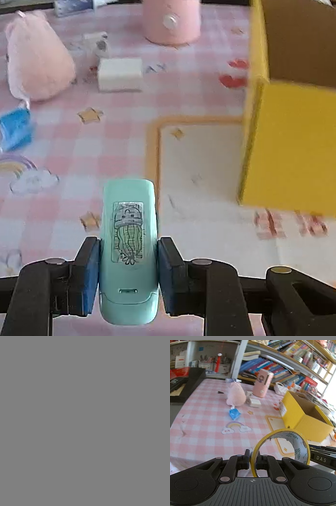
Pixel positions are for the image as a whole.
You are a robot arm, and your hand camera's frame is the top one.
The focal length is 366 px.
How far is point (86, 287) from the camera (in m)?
0.097
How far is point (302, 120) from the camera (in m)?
0.214
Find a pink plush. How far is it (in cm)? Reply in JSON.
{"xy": [37, 65], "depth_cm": 38.3}
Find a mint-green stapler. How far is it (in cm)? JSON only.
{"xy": [129, 231], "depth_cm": 12.3}
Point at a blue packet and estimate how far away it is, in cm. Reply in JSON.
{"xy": [14, 128], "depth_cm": 36.3}
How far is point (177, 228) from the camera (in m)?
0.278
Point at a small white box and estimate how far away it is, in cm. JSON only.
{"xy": [120, 75], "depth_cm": 41.1}
